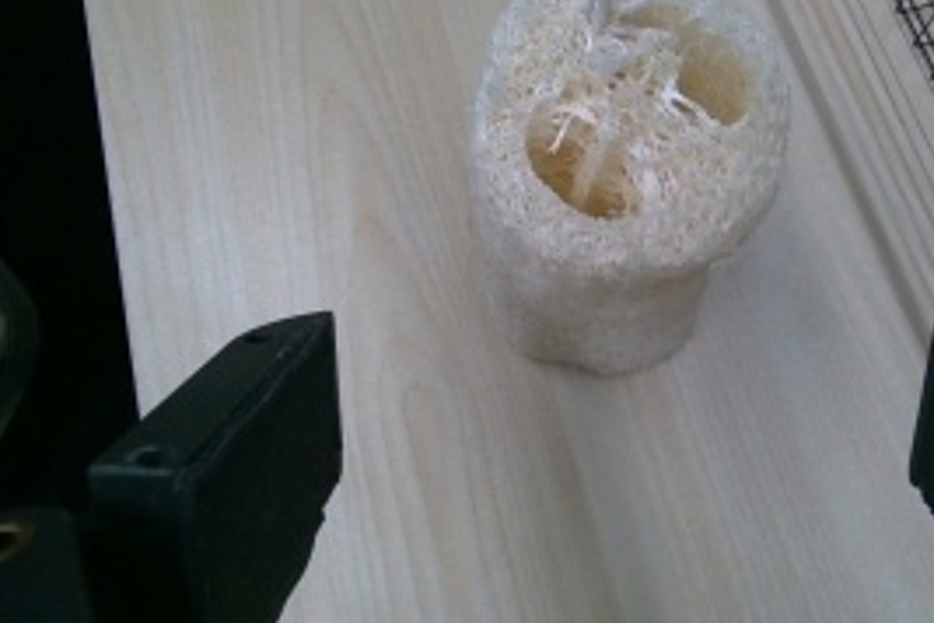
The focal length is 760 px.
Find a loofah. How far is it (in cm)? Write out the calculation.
Location: (631, 96)
Edges: (472, 125), (771, 200)
Apparent span = sqrt((771 - 472)^2 + (200 - 125)^2) = 308 px
Actual span: about 5.7 cm
Depth = focal length * actual span / apparent span = 760 * 5.7 / 308 = 14.1 cm
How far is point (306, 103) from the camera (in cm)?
22.8
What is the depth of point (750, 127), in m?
0.139
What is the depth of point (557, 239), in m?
0.134
